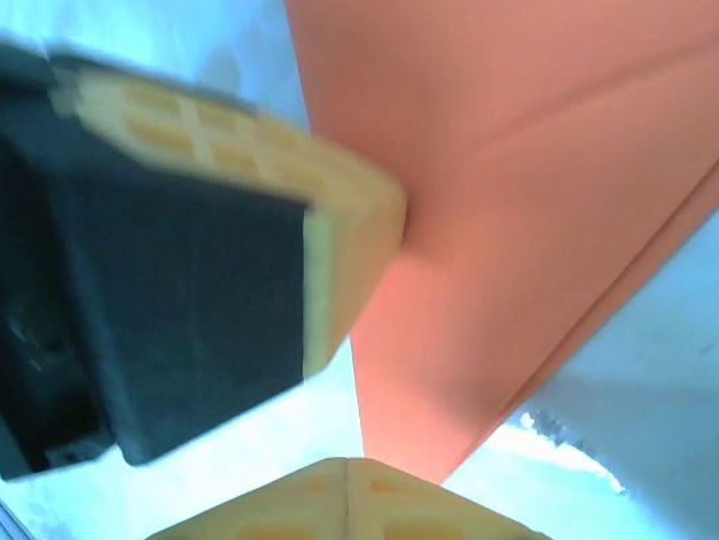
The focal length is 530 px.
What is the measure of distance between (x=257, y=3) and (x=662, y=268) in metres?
0.114

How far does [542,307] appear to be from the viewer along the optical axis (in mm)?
98

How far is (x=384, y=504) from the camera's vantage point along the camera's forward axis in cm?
7.2

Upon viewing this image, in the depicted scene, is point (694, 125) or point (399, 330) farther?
point (399, 330)

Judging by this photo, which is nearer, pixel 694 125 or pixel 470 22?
pixel 694 125

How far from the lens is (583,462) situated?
9.7 centimetres

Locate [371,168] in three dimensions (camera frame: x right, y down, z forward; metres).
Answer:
(0.002, -0.021, 0.109)

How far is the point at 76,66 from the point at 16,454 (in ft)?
0.200

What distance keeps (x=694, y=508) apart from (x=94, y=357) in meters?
0.096

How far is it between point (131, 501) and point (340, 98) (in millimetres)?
233

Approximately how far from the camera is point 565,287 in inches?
3.73

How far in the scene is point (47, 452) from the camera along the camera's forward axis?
0.259 ft

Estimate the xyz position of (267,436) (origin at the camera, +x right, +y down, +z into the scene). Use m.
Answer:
(-0.029, 0.053, 0.165)

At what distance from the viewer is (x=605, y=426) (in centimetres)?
9.4

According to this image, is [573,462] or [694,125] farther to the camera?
[573,462]

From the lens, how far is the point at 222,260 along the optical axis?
7.2 cm

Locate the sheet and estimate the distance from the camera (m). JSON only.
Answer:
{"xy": [548, 134], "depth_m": 0.093}

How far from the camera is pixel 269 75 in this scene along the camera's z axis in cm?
13.8
